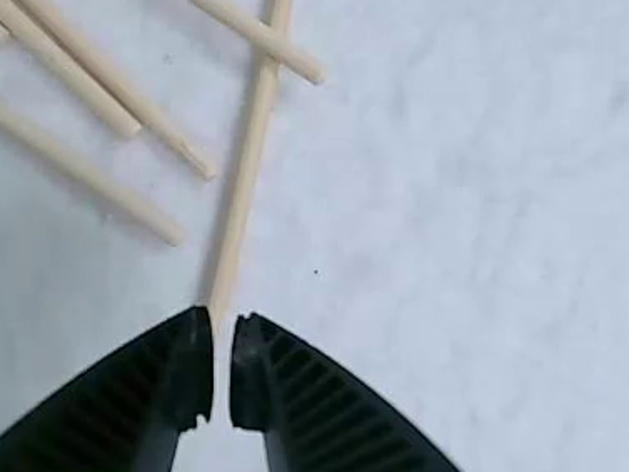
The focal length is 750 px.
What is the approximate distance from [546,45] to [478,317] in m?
0.080

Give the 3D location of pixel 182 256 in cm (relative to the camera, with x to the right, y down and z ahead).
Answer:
(-3.2, 0.5, 18.2)

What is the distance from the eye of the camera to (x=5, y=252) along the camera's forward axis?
0.172 meters

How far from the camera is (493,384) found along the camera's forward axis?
19.5 centimetres

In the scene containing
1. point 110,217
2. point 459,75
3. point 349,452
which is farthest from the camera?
point 459,75

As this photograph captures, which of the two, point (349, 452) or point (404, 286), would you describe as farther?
point (404, 286)

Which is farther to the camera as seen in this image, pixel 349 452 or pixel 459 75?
pixel 459 75

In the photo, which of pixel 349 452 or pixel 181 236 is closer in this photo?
pixel 349 452

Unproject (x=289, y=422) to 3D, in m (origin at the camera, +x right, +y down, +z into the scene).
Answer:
(-0.003, 0.026, 0.103)

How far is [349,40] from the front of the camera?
20.3 cm

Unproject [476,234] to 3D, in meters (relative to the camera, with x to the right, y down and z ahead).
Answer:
(0.042, 0.000, 0.202)

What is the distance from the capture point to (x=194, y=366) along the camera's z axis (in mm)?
122

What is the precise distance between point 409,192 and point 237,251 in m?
0.049

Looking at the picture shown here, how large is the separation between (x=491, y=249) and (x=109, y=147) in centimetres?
10.2

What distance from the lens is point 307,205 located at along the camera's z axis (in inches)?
7.56

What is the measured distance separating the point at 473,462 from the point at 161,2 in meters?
0.141

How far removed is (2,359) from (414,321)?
10.0 centimetres

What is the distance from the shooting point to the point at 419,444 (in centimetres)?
9.9

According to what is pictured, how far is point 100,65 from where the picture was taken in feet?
0.602

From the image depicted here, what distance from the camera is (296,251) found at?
189 millimetres

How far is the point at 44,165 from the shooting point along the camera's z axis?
7.00 inches

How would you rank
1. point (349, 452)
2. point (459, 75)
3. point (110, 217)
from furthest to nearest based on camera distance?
point (459, 75) > point (110, 217) > point (349, 452)

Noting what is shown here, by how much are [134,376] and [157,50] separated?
104 millimetres
